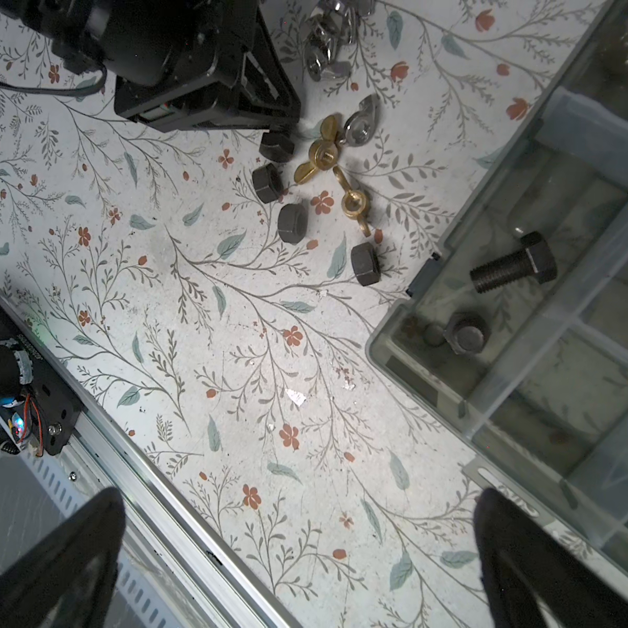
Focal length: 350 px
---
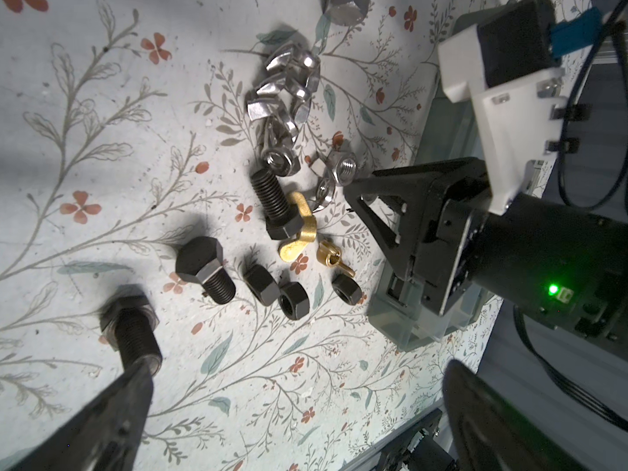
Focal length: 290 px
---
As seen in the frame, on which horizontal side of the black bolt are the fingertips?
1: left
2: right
2: right

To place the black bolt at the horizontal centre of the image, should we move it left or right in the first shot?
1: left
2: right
1: left

